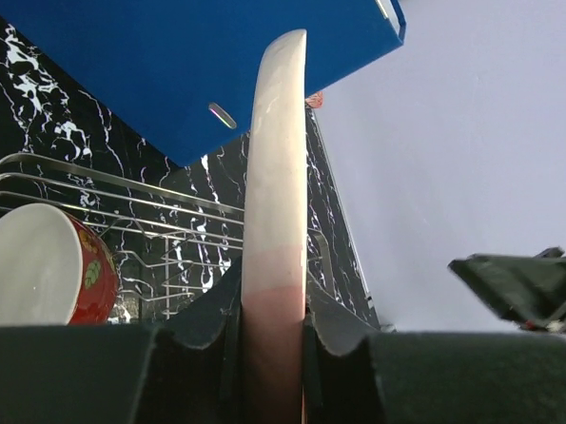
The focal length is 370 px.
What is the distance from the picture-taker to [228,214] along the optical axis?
553 millimetres

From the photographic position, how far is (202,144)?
463 mm

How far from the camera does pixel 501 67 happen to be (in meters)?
0.730

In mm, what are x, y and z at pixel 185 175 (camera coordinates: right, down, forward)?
(-134, -50, 507)

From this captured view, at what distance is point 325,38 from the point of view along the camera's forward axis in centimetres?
33.3

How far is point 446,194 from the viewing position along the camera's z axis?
0.805 meters

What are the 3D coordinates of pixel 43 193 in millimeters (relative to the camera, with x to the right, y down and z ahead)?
(-234, -18, 355)

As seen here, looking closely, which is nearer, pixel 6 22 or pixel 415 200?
pixel 6 22

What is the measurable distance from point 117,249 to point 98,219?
0.125 ft

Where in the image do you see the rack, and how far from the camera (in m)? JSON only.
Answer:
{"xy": [172, 222], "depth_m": 0.469}

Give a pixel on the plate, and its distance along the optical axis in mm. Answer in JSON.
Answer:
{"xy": [275, 194], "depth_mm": 94}

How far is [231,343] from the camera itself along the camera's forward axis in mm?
77

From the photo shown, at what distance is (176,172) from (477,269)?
14.75 inches

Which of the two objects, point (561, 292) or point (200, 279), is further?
point (200, 279)

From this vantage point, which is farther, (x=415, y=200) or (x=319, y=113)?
(x=319, y=113)

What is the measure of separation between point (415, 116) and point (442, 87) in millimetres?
79

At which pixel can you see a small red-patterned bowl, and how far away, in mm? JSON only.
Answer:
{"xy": [44, 265], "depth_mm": 238}

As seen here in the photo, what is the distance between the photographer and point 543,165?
701 mm

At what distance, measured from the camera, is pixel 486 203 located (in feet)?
2.499

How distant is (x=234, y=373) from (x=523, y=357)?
6.0 centimetres
